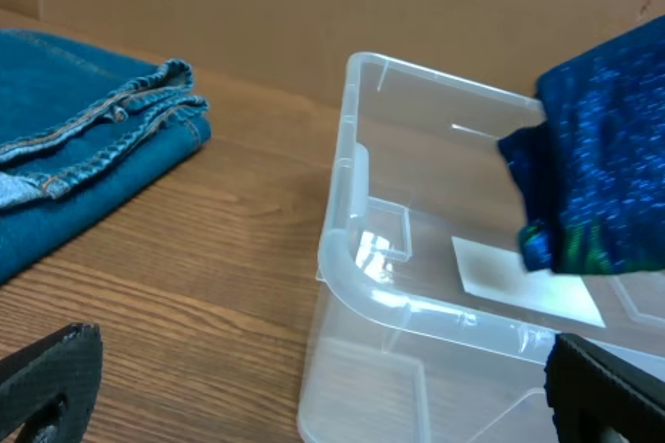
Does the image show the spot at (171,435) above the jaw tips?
no
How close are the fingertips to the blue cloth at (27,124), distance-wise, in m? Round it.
roughly 0.34 m
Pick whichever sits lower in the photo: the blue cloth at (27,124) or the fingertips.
the fingertips
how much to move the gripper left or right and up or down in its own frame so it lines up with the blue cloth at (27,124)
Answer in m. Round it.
left by 0.22 m and down by 0.04 m
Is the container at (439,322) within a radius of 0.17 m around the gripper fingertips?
yes
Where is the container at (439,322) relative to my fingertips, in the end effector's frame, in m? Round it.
right by 0.04 m, down by 0.04 m and forward by 0.05 m
